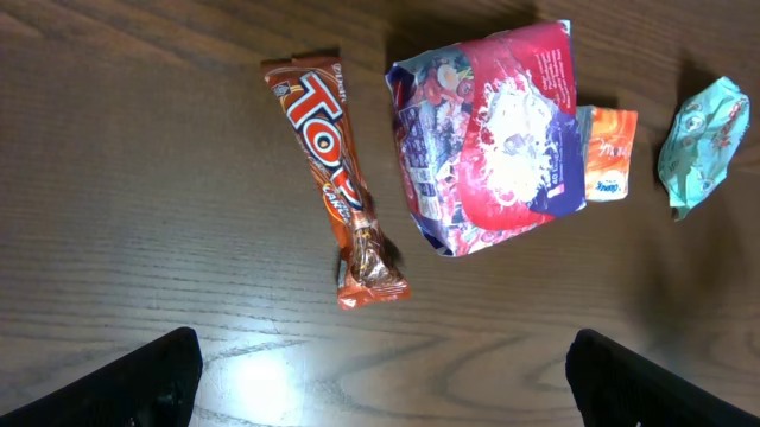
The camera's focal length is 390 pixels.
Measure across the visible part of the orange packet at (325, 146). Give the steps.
Actual span ≈ 17.0 cm
Endpoints: (299, 59), (373, 302)
Span in pixels = sqrt((373 - 299)^2 + (302 - 59)^2) = 254 px
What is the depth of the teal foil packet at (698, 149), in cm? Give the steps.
Actual span ≈ 11.3 cm
Endpoints: (673, 206), (730, 81)
Span in pixels = sqrt((730 - 673)^2 + (206 - 81)^2) = 137 px
Depth = focal length * actual span / span in pixels = 390 * 11.3 / 137 = 32.2 cm
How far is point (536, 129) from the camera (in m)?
0.243
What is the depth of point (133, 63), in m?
0.224
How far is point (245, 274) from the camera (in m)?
0.267
